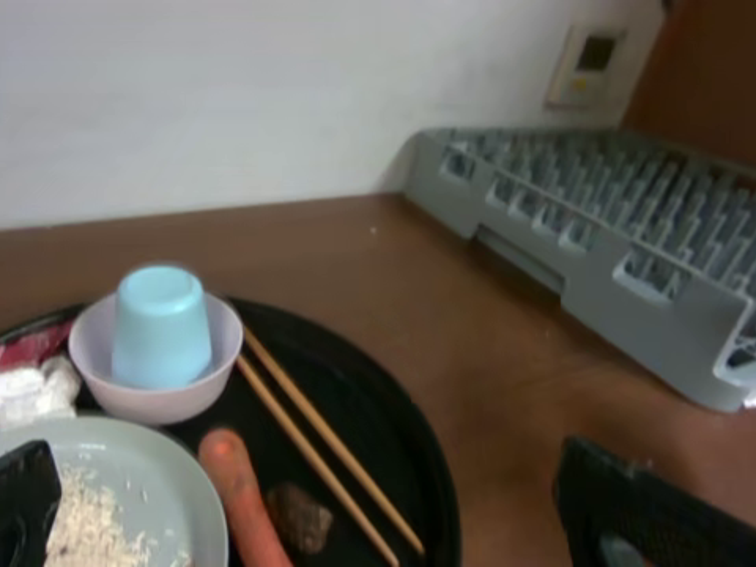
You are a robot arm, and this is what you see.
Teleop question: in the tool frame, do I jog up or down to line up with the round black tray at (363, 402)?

down

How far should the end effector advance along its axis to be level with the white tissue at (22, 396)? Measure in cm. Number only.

19.6

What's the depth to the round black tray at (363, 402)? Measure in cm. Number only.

40.2

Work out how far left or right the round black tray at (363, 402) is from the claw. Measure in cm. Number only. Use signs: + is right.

+4.1

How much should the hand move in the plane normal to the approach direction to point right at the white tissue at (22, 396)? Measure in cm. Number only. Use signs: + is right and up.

-18.8, -14.0

